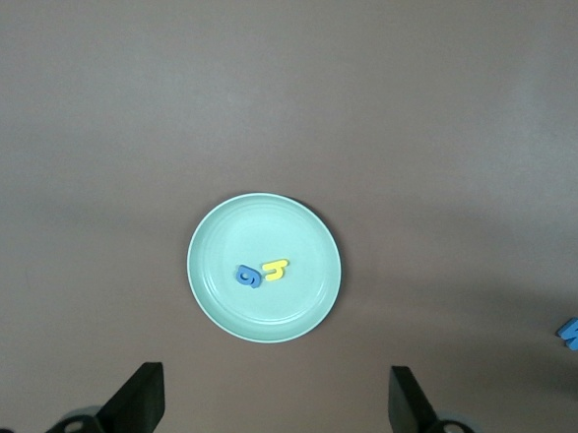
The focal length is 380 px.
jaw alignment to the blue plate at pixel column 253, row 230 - 5.3cm to the left, then 4.5cm up.
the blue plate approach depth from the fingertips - 34.0cm.
